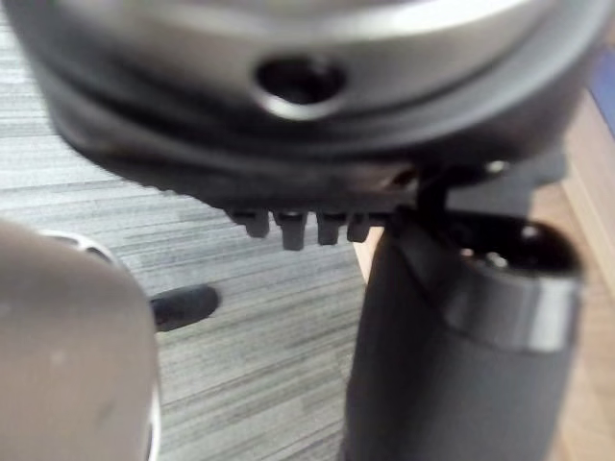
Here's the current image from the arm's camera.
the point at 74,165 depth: 50.6 cm.
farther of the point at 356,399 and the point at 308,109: The point at 356,399.
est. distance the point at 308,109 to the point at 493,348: 4.8 cm.
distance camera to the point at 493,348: 4.6 cm.
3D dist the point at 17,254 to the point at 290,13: 12.5 cm.
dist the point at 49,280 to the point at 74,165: 54.9 cm.
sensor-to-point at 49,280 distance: 10.7 cm.
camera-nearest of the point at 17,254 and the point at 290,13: The point at 290,13.
